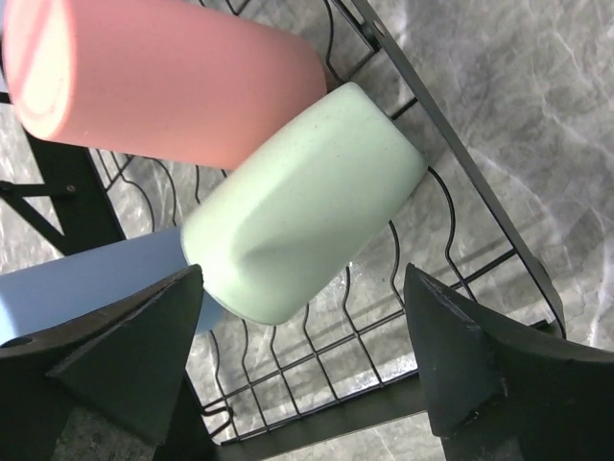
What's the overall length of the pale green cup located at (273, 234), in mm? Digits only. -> 108
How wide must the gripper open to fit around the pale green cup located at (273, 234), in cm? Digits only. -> 6.4
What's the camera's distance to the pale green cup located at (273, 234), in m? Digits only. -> 0.158
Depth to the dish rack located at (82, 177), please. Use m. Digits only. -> 0.340
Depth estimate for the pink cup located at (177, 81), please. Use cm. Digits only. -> 14.5
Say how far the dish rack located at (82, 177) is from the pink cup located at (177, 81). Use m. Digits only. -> 0.252
